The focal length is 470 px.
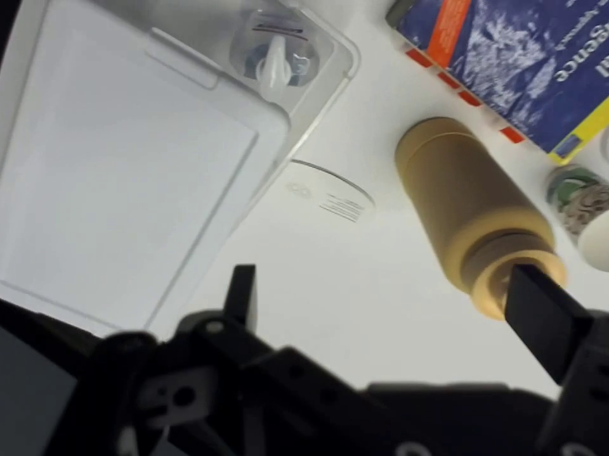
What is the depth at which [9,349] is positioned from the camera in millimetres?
1517

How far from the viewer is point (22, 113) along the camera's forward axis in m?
0.362

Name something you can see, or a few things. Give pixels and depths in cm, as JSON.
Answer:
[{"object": "tan bottle", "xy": [473, 202], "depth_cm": 38.1}, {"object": "sanitizer", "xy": [275, 66], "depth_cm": 33.3}, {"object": "cup", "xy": [606, 218], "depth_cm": 47.9}]

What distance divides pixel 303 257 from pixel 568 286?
1.246 feet

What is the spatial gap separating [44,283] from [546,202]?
57.1cm

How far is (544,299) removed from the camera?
137mm

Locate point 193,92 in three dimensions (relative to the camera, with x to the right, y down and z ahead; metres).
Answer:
(-0.087, -0.106, 0.360)

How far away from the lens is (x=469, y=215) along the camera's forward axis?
37.4 cm

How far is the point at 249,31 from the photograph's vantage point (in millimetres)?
382

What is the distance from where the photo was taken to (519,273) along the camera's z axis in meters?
0.152

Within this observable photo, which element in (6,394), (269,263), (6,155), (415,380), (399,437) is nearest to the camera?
(399,437)

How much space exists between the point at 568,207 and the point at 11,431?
161.8 centimetres

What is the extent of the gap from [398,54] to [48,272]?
42.0cm

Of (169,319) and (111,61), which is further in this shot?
(169,319)

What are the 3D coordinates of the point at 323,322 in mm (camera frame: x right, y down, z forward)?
(28, 144, 706)

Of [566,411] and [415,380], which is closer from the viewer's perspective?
[566,411]

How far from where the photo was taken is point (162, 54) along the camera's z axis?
343 mm

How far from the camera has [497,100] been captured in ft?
1.538
